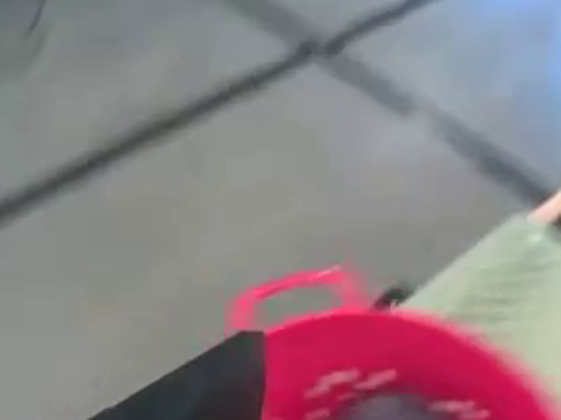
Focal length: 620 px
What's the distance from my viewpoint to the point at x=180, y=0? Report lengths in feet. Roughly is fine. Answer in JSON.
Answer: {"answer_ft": 9}
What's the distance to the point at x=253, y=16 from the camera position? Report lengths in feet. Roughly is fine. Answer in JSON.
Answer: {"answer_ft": 9}
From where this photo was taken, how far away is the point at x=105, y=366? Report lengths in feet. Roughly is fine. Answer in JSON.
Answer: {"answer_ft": 5}
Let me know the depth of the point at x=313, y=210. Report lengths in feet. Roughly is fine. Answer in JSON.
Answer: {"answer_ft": 6}
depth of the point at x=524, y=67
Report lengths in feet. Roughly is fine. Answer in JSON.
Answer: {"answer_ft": 7}
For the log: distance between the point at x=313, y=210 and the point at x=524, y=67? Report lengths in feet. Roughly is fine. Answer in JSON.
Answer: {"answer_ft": 3}
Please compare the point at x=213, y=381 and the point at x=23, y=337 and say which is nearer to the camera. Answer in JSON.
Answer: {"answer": "point at x=213, y=381"}
